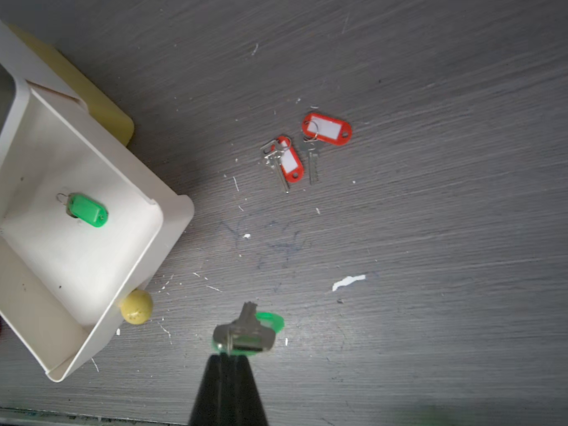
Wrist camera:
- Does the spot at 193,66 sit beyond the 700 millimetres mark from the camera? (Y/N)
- N
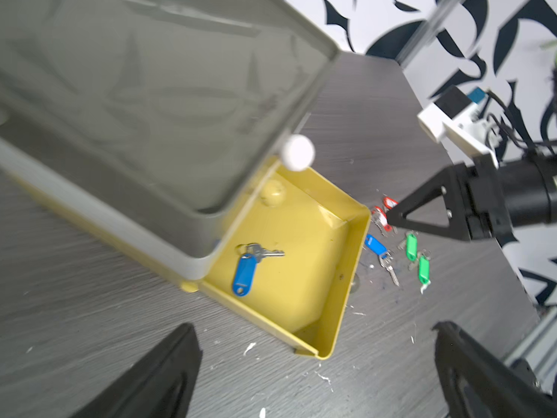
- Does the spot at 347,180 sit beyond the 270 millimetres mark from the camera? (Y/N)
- Y
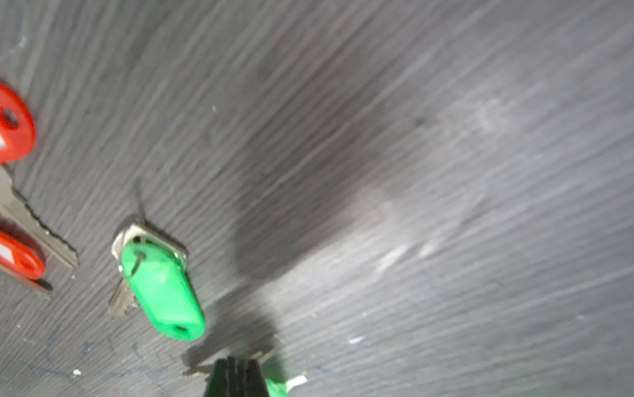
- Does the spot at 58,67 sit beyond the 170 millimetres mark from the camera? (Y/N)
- N
